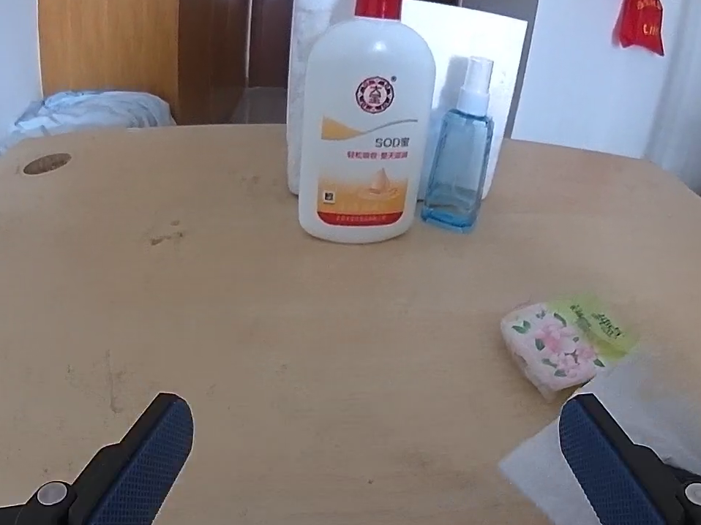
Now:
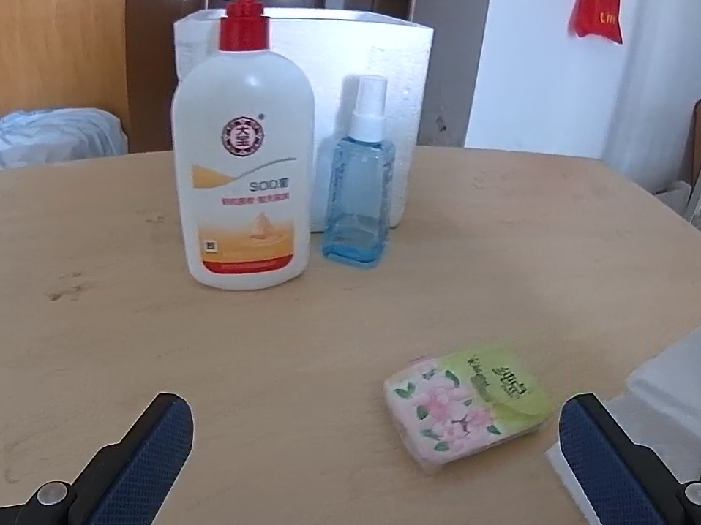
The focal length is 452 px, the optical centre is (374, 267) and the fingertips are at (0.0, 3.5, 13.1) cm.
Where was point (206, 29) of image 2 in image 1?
out of view
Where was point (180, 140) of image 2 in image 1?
[309, 95]
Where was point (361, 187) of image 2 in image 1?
[462, 157]
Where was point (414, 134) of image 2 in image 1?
[505, 116]
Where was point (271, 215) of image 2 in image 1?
[390, 171]
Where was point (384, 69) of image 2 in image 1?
[485, 53]
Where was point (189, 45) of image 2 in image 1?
[309, 12]
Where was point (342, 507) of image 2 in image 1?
[471, 428]
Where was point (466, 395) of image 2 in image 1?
[573, 333]
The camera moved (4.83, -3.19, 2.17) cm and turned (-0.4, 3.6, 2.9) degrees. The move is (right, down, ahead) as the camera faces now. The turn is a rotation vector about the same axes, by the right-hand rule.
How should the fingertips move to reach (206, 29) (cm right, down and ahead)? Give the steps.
Match in image 1: out of view, so can't triangulate
Depth ≈ 23.9 cm
Right of the camera ≈ -10.4 cm
Down from the camera ≈ -14.8 cm
Offset = (right, down, depth) − fingertips = (-10.4, -14.8, 23.9) − (0.0, 3.5, 13.1) = (-10.4, -18.3, 10.8) cm
Between the fingers? no
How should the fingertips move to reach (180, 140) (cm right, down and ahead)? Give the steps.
Match in image 1: (309, 95)
Lens distortion: too large to triangulate
Depth ≈ 22.2 cm
Right of the camera ≈ -10.5 cm
Down from the camera ≈ -6.9 cm
Offset = (right, down, depth) − fingertips = (-10.5, -6.9, 22.2) − (0.0, 3.5, 13.1) = (-10.5, -10.4, 9.1) cm
Between the fingers? no
